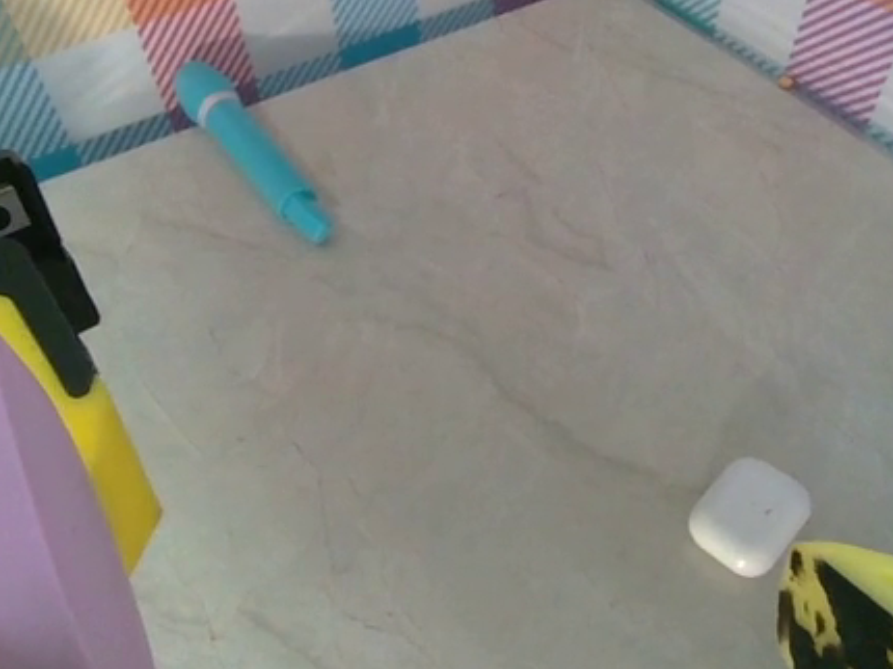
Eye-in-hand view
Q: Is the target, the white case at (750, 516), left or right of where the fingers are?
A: right
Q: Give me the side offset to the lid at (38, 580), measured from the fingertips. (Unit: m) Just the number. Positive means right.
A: -0.036
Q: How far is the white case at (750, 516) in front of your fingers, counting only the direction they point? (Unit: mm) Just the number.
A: 240
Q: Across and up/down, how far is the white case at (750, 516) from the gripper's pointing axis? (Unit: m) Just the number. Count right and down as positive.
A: (0.164, 0.208)
